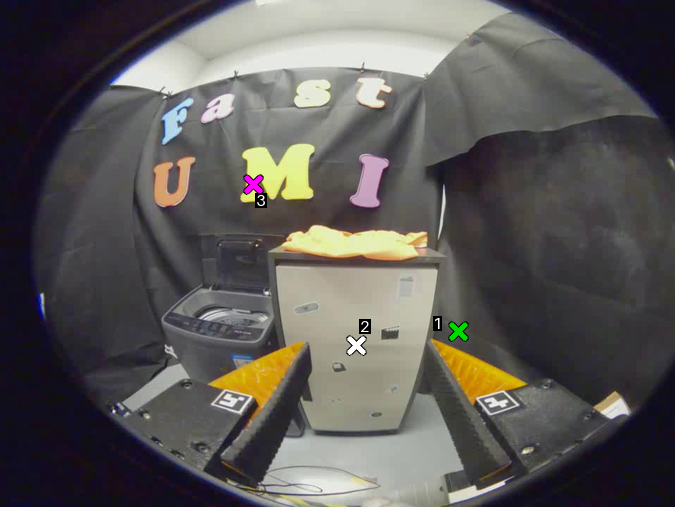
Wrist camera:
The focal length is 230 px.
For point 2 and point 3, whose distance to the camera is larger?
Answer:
Point 3.
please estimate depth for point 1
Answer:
Roughly 83.6 centimetres.
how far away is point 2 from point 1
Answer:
Roughly 59.3 centimetres.
